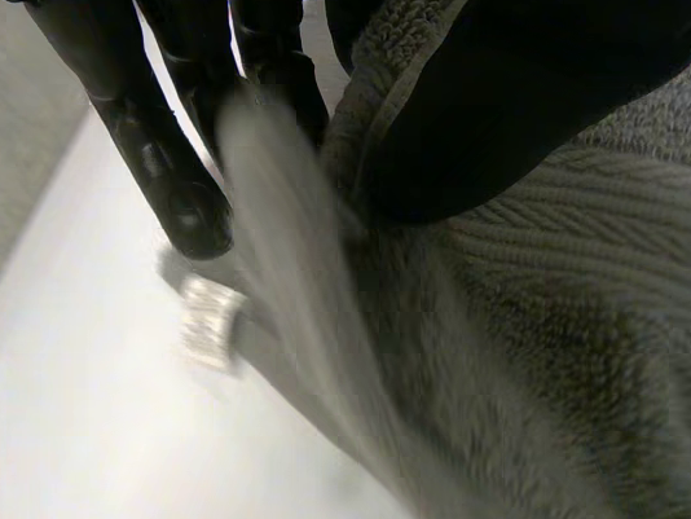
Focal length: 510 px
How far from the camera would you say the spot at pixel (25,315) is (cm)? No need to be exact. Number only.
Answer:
51
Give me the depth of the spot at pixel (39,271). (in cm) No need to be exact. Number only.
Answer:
53
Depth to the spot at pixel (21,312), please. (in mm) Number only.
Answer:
520
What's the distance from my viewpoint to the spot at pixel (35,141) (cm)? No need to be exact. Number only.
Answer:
58
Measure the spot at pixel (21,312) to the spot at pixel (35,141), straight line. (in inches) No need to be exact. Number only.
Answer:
8
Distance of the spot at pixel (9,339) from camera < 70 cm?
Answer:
yes
